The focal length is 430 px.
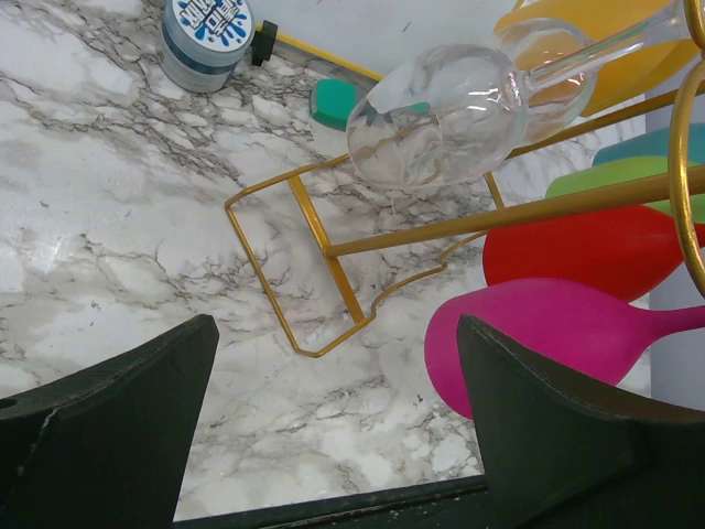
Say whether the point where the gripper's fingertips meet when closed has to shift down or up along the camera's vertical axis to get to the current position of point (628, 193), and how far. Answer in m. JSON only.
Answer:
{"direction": "up", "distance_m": 0.049}

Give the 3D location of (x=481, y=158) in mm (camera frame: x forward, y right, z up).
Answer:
(209, 61, 54)

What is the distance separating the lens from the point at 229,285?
1.254 ft

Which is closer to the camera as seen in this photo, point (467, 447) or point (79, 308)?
point (79, 308)

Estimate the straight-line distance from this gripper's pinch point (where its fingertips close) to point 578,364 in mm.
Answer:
121

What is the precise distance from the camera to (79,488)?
0.247 ft

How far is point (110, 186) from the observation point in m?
0.340

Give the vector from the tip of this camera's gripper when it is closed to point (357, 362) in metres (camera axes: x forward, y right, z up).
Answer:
(0.294, 0.008, -0.076)

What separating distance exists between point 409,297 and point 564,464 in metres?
0.411

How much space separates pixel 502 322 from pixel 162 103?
1.073ft

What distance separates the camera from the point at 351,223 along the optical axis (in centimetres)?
45.3

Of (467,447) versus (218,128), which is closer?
(218,128)

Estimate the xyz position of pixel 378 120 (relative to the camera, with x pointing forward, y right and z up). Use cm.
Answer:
(22.5, 1.2, 7.8)

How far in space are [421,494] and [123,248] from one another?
15.47 inches

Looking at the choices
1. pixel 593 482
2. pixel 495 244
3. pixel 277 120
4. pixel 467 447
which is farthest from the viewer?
pixel 467 447

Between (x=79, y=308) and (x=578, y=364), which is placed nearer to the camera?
(x=578, y=364)

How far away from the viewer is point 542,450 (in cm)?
8.3

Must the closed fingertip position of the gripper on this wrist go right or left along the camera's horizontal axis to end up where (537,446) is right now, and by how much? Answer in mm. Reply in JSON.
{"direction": "right", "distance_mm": 43}

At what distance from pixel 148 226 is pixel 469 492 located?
0.459 meters

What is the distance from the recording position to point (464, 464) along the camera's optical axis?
0.508m

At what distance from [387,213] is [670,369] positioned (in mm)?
633

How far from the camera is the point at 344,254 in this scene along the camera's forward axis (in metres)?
0.358

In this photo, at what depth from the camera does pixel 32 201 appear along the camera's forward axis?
0.313 m

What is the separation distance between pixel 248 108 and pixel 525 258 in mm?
284

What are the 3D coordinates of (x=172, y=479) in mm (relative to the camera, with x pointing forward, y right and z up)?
(113, -48, -55)

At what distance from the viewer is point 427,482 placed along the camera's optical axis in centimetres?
47.9

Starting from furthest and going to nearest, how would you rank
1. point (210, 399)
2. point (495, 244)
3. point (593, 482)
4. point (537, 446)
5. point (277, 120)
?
1. point (277, 120)
2. point (210, 399)
3. point (495, 244)
4. point (537, 446)
5. point (593, 482)
